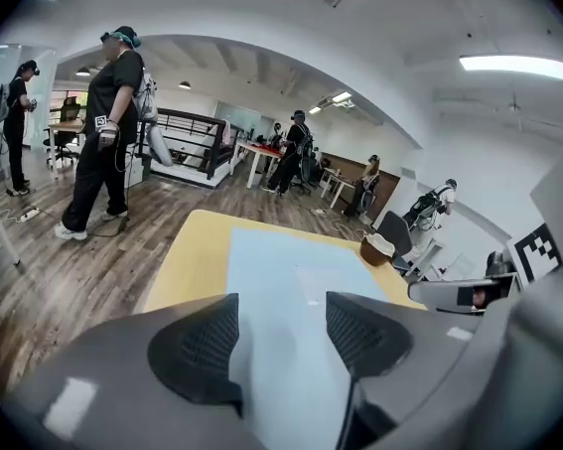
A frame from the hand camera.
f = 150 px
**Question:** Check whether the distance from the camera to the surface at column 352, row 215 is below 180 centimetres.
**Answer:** no

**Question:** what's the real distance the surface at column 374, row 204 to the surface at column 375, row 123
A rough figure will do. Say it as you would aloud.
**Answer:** two hundred eighty-four centimetres

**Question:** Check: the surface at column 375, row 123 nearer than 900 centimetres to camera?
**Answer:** yes

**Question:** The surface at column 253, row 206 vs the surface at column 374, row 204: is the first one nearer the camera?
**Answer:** yes

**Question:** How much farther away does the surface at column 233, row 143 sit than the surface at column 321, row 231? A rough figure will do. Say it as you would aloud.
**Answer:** ninety-five centimetres

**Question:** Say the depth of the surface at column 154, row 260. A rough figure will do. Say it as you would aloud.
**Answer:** ninety-two centimetres

